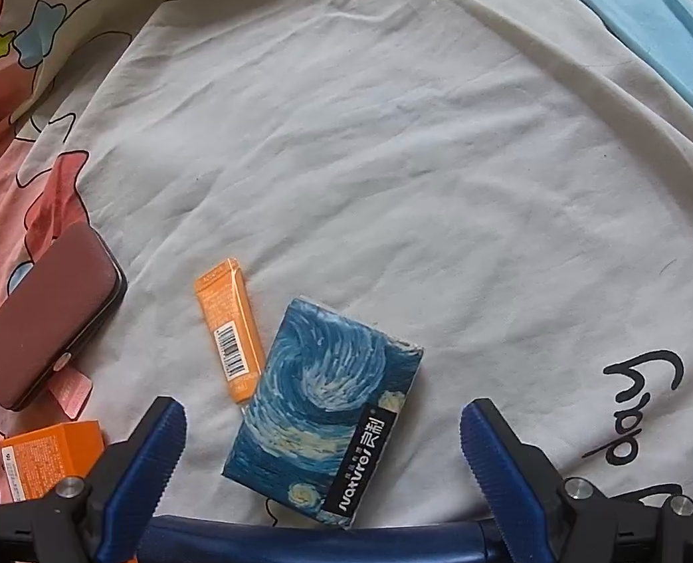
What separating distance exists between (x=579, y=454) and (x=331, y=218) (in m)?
0.128

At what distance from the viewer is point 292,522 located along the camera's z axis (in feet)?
0.444

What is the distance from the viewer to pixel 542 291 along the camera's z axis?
0.442 ft

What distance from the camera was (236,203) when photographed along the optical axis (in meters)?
0.171

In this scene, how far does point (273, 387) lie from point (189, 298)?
0.068 metres

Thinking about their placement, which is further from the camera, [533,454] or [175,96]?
[175,96]

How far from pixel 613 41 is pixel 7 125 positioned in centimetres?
43.5

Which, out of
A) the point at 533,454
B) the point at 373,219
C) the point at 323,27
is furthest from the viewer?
the point at 323,27

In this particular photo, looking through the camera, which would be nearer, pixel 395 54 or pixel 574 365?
pixel 574 365

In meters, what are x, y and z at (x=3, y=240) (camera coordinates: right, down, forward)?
(-0.243, -0.032, 0.215)

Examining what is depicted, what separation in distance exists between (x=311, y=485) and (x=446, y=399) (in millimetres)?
54

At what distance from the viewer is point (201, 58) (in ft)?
0.665

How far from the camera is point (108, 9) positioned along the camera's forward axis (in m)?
0.210

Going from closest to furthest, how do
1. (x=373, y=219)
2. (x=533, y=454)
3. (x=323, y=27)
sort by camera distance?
(x=533, y=454) → (x=373, y=219) → (x=323, y=27)

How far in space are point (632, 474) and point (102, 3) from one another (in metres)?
0.396

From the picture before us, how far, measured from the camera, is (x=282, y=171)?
0.556 ft

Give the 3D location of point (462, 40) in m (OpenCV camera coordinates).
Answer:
(0.055, -0.112, 0.162)

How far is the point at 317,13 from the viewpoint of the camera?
0.622 ft

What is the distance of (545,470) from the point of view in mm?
77

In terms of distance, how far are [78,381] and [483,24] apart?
10.47 inches

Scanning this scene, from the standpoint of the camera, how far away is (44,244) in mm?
204

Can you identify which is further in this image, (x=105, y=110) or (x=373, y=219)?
(x=105, y=110)

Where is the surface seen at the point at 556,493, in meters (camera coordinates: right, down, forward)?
(0.045, 0.044, 0.070)
